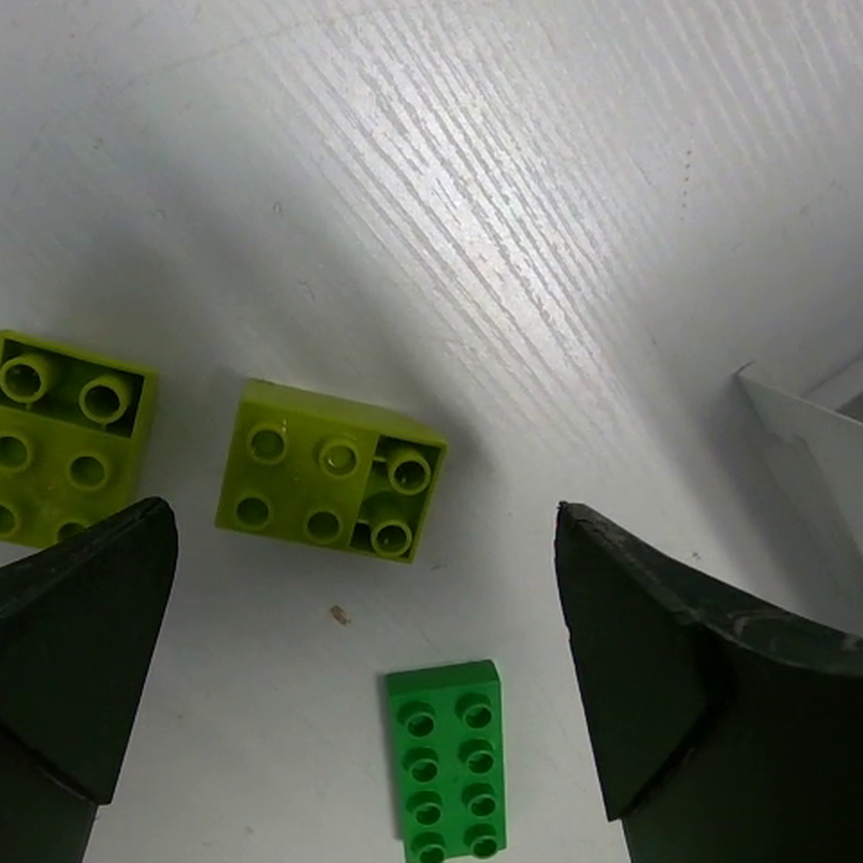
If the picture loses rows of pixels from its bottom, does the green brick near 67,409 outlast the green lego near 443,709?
Yes.

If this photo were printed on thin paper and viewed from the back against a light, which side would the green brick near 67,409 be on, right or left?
Right.

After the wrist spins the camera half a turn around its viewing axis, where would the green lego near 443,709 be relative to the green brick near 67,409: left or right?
Left.

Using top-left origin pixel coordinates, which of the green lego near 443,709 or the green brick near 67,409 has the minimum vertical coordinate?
The green brick.

